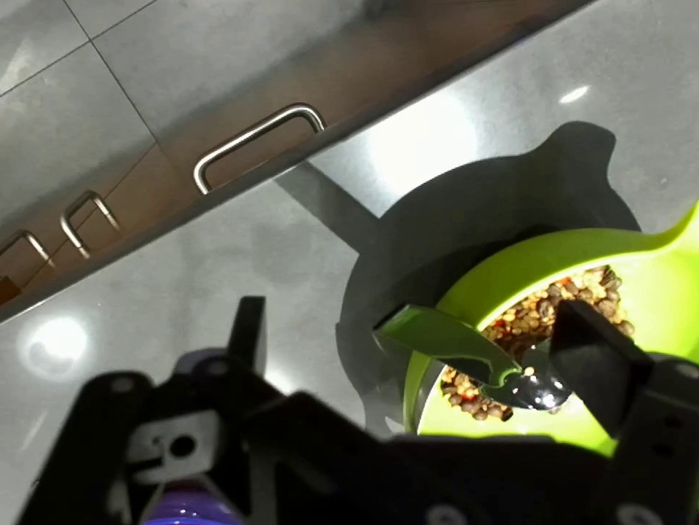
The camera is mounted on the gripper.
**Question:** I'd like to know which is nearer the camera: the dark spoon seen at (451, 341) or the green bowl seen at (691, 292).
[a] the green bowl
[b] the dark spoon
**Answer:** b

**Question:** How far is the dark spoon seen at (451, 341) to the green bowl seen at (691, 292)?
[a] 0.160 meters
[b] 0.066 meters
[c] 0.042 meters
[d] 0.102 meters
**Answer:** a

**Question:** Estimate the extra distance from the camera to the surface at (508, 332) compared with the surface at (472, 78).
[a] 0.058 meters
[b] 0.030 meters
**Answer:** a

